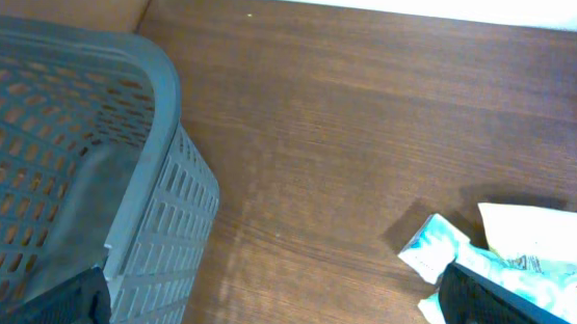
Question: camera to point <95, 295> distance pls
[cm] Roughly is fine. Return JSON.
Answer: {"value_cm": 9}

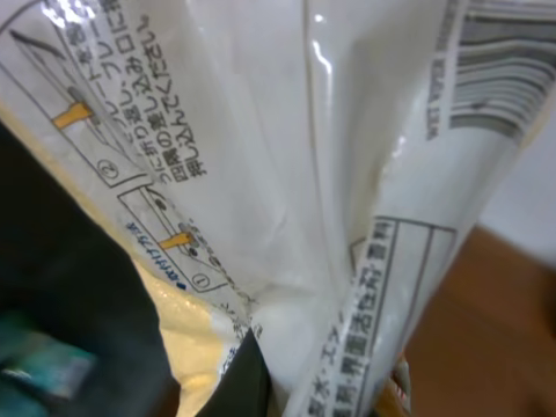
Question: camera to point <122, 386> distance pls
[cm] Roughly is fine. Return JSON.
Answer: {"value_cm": 48}

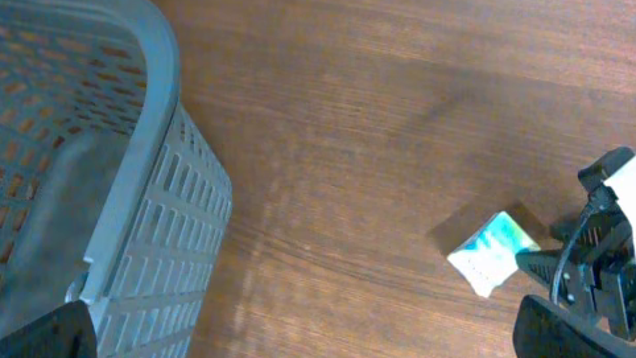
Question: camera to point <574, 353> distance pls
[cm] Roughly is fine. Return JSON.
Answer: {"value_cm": 8}

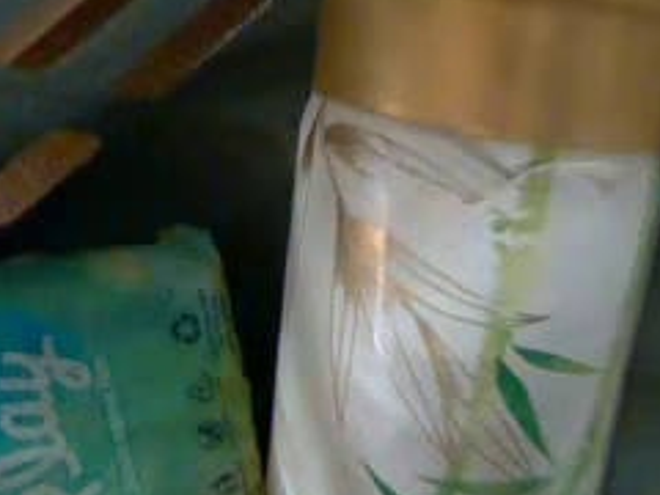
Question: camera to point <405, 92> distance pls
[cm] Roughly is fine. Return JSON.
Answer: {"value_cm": 10}

